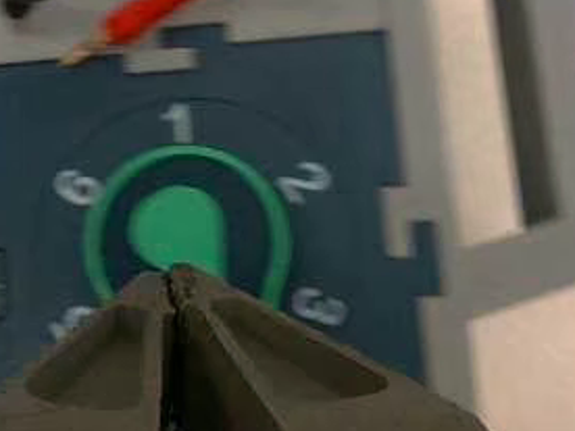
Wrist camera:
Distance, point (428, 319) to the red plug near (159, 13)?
roughly 9.0 cm
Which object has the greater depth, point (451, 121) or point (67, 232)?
Looks like point (451, 121).
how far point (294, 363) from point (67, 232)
Straight line: 11.5 cm.
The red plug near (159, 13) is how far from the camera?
Approximately 19.5 cm.
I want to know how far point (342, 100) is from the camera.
It's roughly 21.0 cm from the lens.
